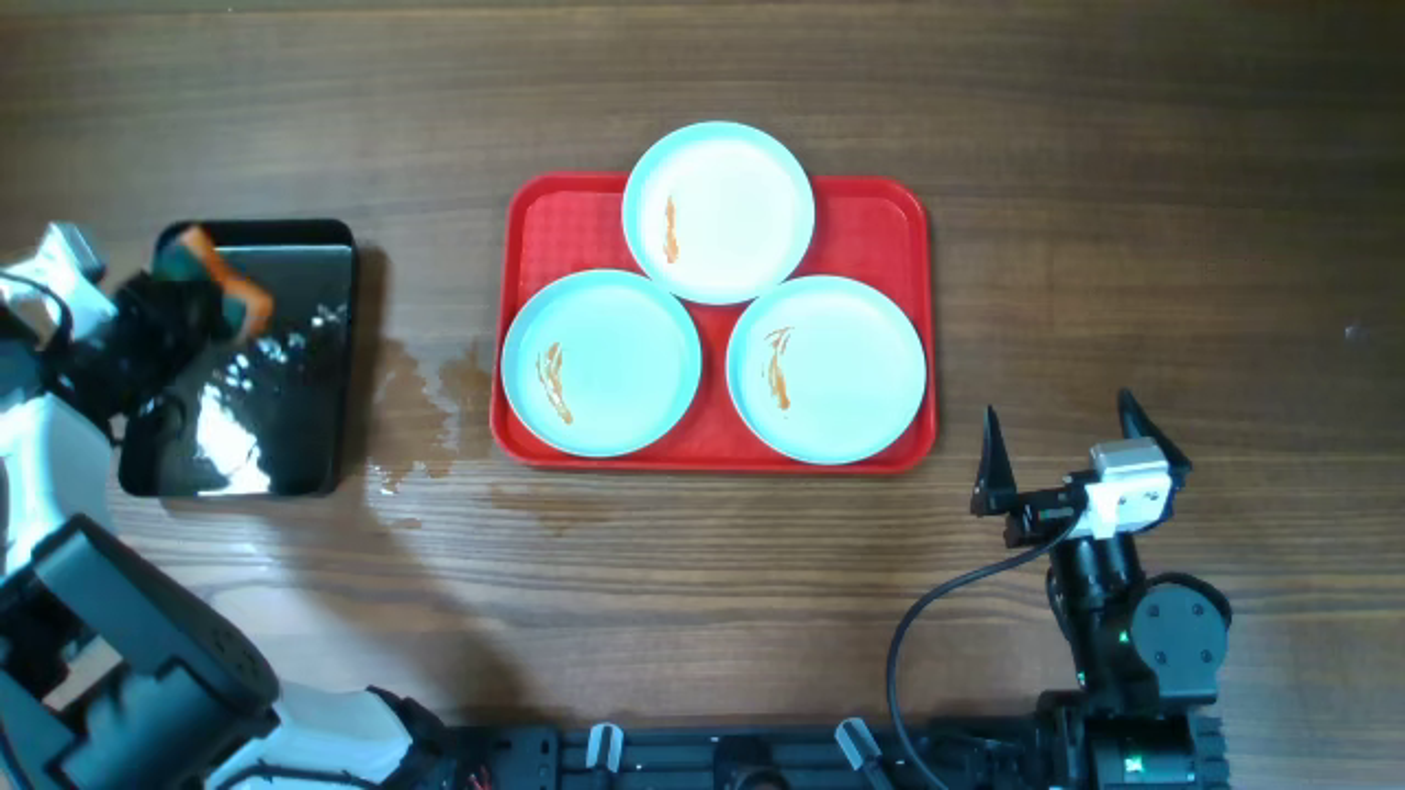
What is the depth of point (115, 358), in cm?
71.0
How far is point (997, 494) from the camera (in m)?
0.689
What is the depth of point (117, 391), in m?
0.705
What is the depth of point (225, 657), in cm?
46.0
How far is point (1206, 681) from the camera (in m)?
0.578
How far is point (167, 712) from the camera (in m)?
0.444
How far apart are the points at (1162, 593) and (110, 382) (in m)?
0.707
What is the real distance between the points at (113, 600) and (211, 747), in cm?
8.4
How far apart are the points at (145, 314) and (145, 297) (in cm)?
1.3
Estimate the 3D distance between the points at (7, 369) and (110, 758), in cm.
32.3
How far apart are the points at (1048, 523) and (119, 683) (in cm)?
54.9
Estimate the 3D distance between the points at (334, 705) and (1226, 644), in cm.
54.2
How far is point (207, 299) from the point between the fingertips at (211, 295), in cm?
1.2
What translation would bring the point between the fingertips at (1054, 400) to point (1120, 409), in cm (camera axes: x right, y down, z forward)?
4.9, 0.7, -0.1
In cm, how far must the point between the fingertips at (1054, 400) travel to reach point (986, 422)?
5.4
